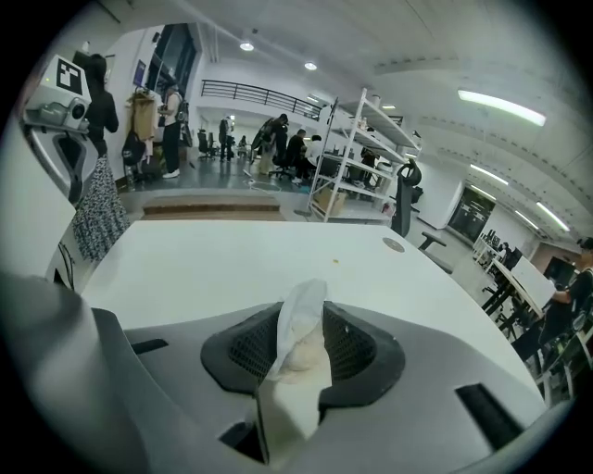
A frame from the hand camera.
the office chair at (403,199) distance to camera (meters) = 0.776
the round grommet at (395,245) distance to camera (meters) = 0.290
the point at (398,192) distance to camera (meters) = 0.741
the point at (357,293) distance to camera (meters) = 0.154
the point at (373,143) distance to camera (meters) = 1.836
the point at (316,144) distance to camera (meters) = 2.564
